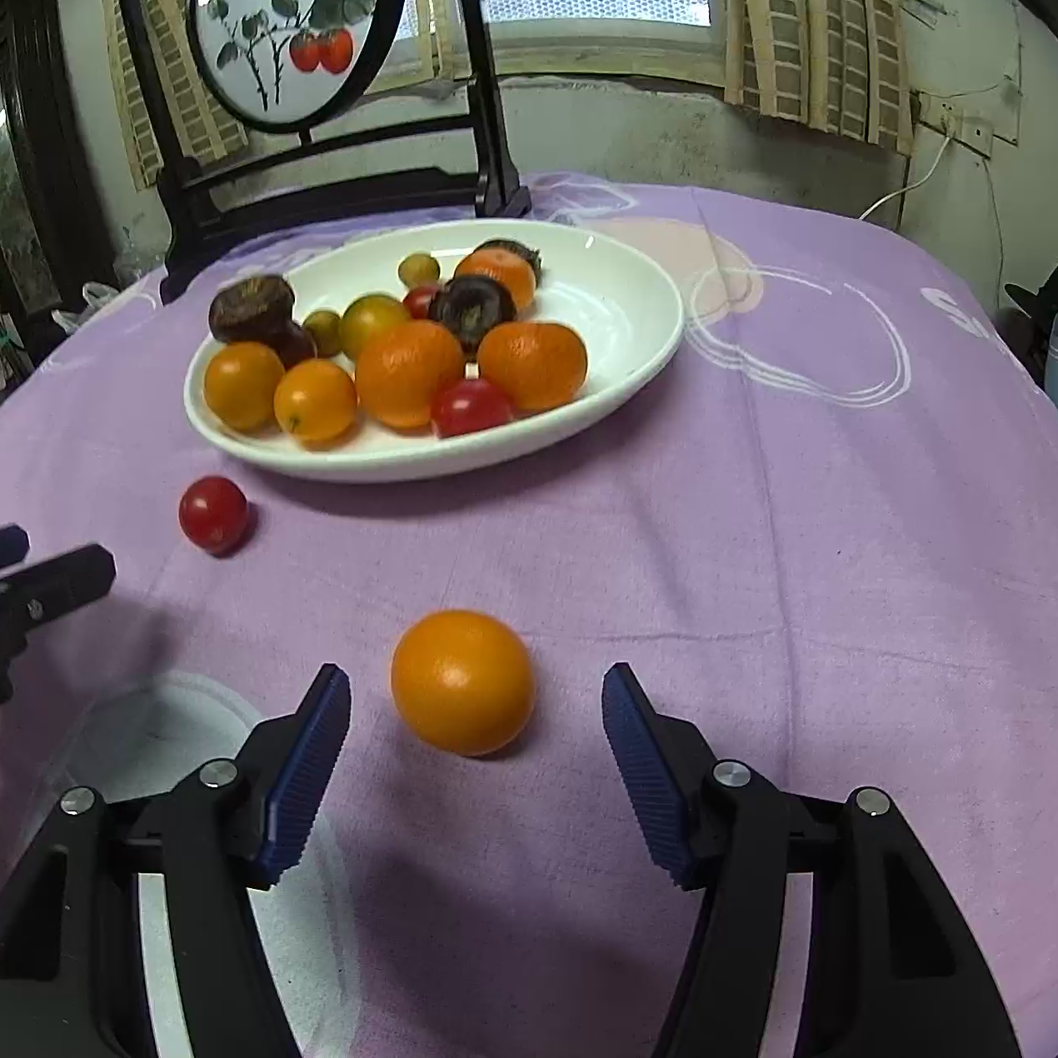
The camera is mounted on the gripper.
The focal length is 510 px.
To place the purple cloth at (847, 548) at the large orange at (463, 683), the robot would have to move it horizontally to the left in the image.
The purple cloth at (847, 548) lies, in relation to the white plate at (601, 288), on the right side of it in the image.
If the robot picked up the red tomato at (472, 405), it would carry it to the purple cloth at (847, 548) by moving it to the right in the frame.
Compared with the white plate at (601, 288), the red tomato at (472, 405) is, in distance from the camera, closer.
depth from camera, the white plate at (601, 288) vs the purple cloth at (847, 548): farther
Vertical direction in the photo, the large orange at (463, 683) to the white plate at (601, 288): up.
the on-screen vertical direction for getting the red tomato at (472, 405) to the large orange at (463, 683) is down
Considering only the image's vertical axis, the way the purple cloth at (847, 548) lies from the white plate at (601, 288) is down.
